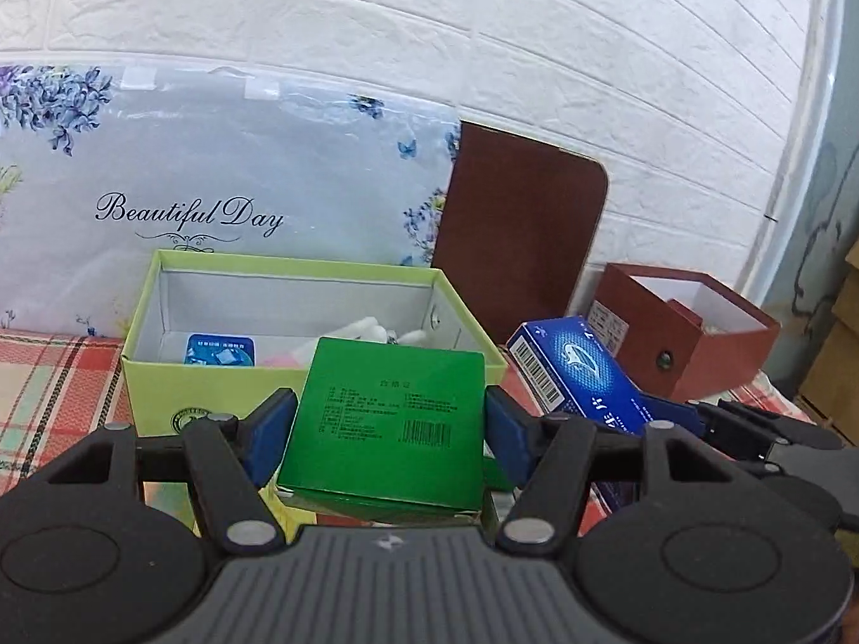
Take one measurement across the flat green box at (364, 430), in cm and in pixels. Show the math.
Real size ≈ 5.5 cm
Edge pixels: (293, 423), (482, 442)
Apparent size = √((482 − 293)² + (442 − 423)²) = 190 px
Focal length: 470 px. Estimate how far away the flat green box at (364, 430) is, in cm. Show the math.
Distance from the camera = focal length × real size ÷ apparent size = 470 × 5.5 ÷ 190 = 13.6 cm
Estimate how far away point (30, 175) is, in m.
0.319
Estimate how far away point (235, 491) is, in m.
0.070
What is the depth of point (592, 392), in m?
0.206
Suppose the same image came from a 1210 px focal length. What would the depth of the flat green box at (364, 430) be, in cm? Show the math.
Distance from the camera = focal length × real size ÷ apparent size = 1210 × 5.5 ÷ 190 = 35.0 cm
